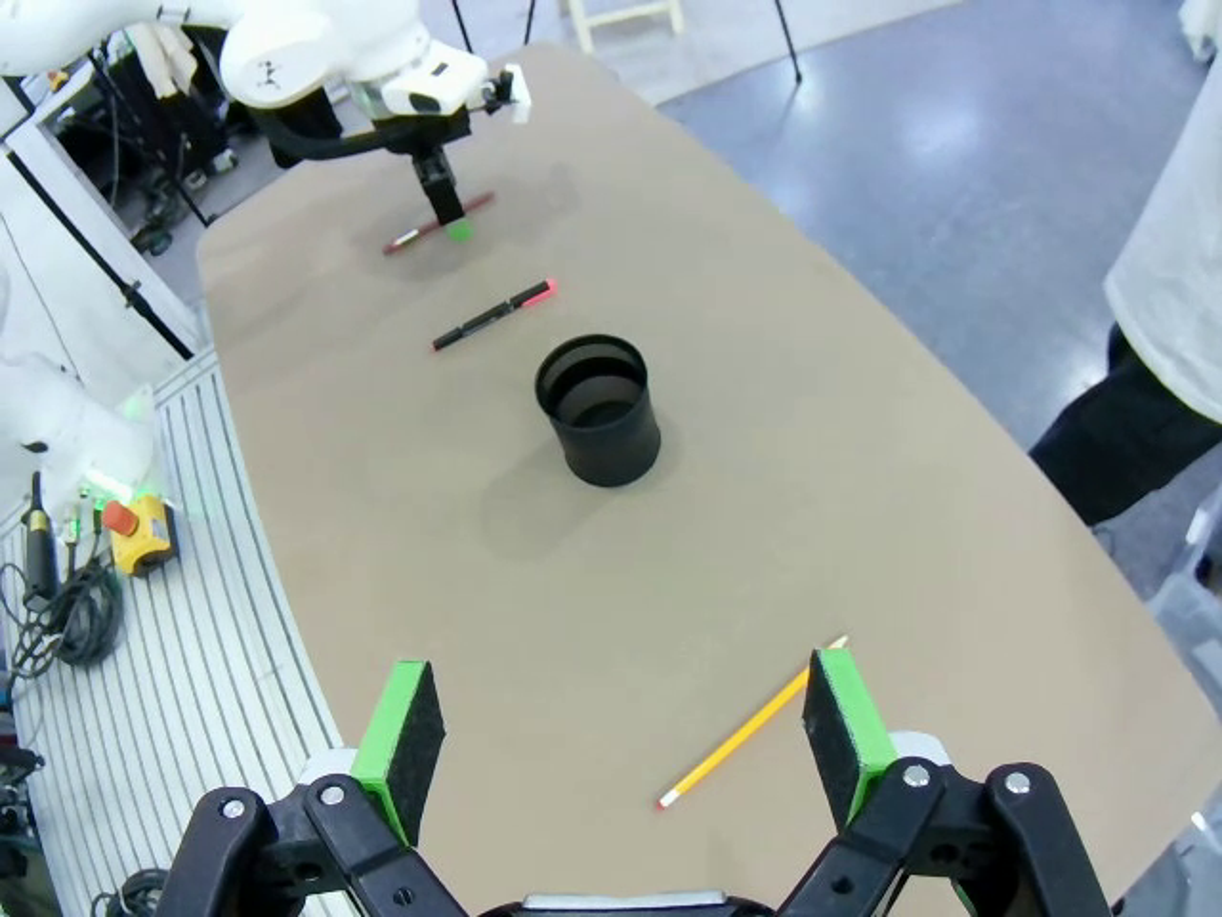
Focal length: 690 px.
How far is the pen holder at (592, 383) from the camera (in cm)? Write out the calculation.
Actual size ≈ 12.1 cm
Edges: (581, 337), (613, 486)
Apparent size = √((613 - 581)² + (486 - 337)²) = 152 px
Distance from the camera = focal length × actual size / apparent size = 690 × 12.1 / 152 = 54.9 cm
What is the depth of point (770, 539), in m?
0.525
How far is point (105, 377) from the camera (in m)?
1.682
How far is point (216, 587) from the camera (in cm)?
74.0
